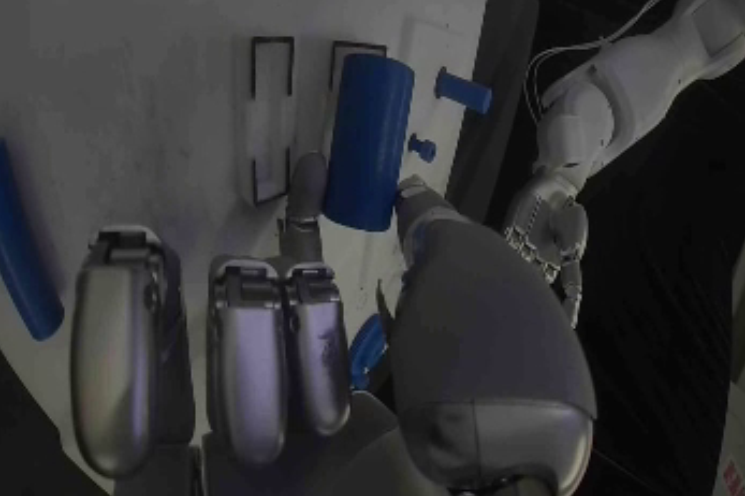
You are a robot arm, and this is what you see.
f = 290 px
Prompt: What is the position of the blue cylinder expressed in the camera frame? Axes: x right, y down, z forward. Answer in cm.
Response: (1.1, -4.3, 10.8)

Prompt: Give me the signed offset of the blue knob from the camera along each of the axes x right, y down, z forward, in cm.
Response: (9.2, -8.0, 19.5)

